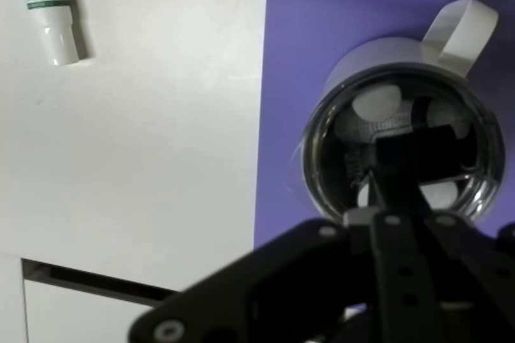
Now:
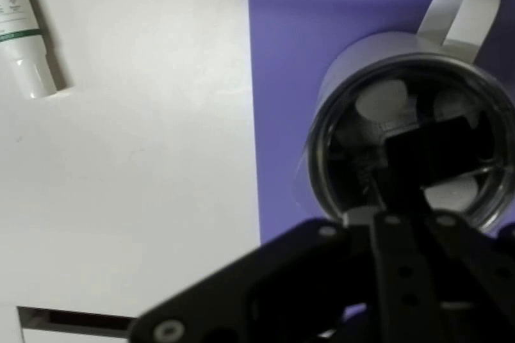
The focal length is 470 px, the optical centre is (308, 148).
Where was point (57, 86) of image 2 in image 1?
[80, 55]
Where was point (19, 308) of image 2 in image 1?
[23, 260]
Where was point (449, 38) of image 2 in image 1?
[445, 52]
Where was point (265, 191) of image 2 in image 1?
[264, 174]
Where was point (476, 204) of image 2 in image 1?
[455, 207]
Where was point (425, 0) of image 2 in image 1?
[435, 8]
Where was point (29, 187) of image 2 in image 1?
[43, 147]
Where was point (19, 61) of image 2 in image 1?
[47, 29]
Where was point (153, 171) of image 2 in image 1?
[161, 145]
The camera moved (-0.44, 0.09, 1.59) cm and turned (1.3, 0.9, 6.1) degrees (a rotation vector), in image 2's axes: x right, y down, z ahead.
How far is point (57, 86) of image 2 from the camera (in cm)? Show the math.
Match in image 1: (80, 55)
Lens distortion: small
Corrected for the turn = (80, 55) rotated by (-1.3, -0.9, -6.1) degrees = (64, 91)
Shift in x = 64 - 57 = 7 px, too small to triangulate
Depth: about 29.0 cm
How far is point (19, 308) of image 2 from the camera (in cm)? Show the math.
Match in image 1: (23, 260)
Lens distortion: small
Corrected for the turn = (23, 260) rotated by (-1.3, -0.9, -6.1) degrees = (25, 303)
Shift in x = 25 - 19 = 6 px, too small to triangulate
Depth: about 35.0 cm
